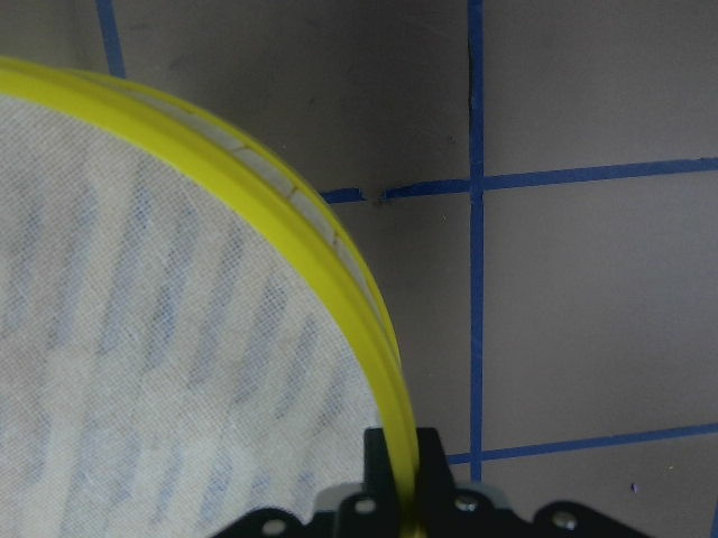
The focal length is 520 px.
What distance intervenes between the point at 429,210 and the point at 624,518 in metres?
0.36

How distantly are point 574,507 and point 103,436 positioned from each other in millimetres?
142

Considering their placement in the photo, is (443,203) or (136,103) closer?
(136,103)

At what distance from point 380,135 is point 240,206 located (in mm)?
271

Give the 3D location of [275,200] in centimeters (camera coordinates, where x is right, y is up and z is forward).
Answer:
(-1.9, 1.4, 10.9)

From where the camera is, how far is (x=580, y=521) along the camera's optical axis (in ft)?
0.34

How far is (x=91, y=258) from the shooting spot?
14.8 centimetres

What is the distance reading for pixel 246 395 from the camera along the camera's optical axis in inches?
6.38

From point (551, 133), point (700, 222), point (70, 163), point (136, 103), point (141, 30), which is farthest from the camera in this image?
point (700, 222)

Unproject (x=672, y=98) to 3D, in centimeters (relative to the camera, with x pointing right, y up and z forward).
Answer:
(22.1, 12.1, 37.2)

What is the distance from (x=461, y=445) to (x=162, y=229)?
0.37m

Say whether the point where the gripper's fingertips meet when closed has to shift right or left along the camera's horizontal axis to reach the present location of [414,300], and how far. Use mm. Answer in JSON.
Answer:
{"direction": "right", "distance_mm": 27}

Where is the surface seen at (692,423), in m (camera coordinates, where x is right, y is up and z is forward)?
(0.293, -0.142, 0.462)

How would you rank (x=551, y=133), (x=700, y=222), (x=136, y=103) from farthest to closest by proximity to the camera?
(x=700, y=222) → (x=551, y=133) → (x=136, y=103)

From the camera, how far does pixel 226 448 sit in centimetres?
16.7

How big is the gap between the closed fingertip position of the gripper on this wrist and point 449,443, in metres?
0.31

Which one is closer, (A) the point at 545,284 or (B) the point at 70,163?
(B) the point at 70,163

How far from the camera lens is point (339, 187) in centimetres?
37.3

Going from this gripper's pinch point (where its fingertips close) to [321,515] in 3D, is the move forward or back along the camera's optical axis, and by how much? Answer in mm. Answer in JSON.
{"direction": "back", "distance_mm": 41}

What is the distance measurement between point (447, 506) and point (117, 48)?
34.3 centimetres

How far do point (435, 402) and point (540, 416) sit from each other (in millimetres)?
94

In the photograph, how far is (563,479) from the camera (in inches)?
18.50

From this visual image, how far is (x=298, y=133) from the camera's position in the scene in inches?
14.14

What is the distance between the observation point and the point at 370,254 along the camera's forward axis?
39.0 cm

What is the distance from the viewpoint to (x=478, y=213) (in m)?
0.39

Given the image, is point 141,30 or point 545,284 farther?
point 545,284

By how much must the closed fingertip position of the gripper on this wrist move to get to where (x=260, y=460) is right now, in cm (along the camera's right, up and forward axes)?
(-4.5, -0.3, 0.8)
